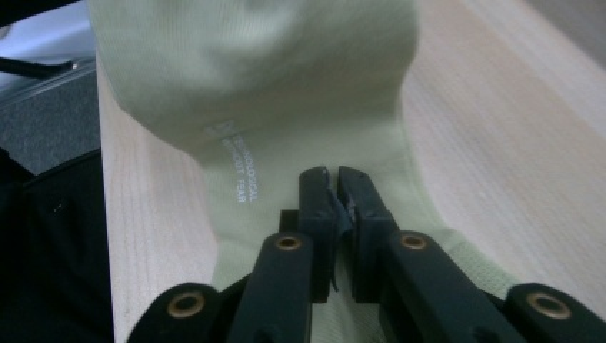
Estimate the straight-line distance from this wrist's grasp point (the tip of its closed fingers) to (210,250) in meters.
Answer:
0.048

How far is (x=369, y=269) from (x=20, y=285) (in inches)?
8.85

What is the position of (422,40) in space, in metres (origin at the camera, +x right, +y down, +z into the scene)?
(0.057, -0.062, 0.148)

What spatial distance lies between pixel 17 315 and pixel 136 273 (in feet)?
0.424

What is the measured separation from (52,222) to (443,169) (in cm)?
24.8

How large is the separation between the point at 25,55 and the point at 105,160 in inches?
50.07

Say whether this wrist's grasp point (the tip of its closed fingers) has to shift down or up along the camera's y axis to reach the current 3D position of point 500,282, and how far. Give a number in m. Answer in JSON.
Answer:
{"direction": "down", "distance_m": 0.024}

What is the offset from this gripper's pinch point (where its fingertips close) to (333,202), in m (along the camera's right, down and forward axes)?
(0.000, 0.002, -0.029)

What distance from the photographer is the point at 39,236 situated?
0.206 meters

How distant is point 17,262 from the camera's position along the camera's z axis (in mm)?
195

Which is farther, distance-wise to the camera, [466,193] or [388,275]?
[466,193]

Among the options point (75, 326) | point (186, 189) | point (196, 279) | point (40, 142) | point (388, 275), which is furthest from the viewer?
point (40, 142)

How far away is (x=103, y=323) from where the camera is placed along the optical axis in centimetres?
18.5

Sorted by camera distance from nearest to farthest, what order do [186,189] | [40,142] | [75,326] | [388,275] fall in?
[388,275]
[186,189]
[75,326]
[40,142]

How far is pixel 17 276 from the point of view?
0.625 ft

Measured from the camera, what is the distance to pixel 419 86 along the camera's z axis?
0.137 metres

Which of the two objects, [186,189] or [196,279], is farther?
[186,189]

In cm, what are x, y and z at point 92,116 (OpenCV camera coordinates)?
(-66.1, -17.3, 97.1)

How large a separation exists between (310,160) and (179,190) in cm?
5.9

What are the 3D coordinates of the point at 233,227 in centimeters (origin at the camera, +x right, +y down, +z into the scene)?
(-2.3, 1.9, 10.3)

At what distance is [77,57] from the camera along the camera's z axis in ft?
3.482

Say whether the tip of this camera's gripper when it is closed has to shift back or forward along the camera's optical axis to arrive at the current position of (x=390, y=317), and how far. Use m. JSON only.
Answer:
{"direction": "back", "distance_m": 0.044}

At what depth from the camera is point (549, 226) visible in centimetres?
10.4

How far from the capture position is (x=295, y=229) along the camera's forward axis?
0.075 metres

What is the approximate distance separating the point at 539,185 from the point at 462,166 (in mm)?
26

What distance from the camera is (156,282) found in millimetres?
115

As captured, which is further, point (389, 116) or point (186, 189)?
point (186, 189)
